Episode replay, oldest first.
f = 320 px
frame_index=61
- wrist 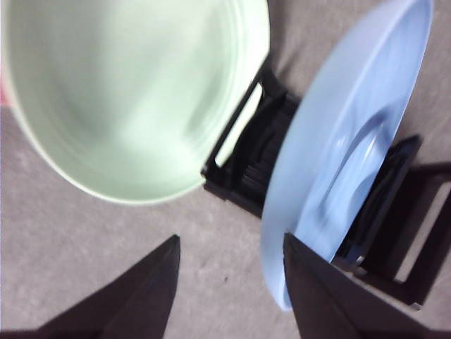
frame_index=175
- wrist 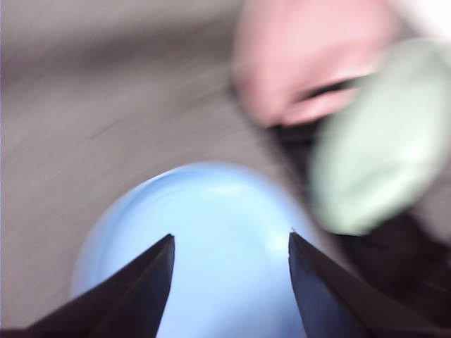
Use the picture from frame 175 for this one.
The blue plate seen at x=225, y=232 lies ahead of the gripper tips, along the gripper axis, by 15.5 cm.
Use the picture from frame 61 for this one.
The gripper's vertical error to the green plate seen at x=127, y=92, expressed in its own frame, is 4.2 cm up.
